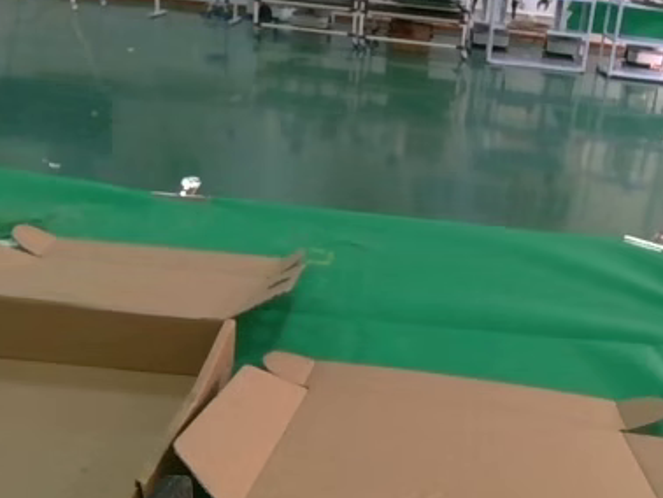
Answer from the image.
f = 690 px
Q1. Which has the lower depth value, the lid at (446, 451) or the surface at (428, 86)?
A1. the lid at (446, 451)

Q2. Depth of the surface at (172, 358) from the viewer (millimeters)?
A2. 541 mm

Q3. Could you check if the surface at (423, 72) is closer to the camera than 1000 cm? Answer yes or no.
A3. yes

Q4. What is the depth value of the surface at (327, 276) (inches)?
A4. 28.3 in

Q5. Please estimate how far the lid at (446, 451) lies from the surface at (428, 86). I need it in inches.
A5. 203.2 in

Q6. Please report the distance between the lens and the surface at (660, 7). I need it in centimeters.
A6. 582.2 cm

